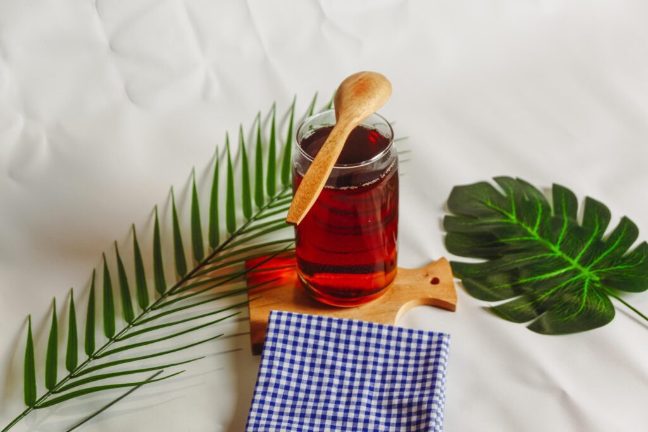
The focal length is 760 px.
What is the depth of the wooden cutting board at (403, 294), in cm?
78.2
